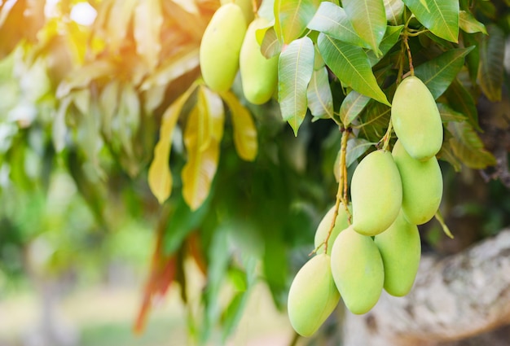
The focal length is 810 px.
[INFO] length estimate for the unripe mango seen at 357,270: 10.7 cm
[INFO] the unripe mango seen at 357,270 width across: 6.2 cm
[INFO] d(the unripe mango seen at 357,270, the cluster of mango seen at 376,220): 7.0 cm
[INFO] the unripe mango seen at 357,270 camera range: 98.1 cm
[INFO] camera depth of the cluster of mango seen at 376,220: 95.6 cm
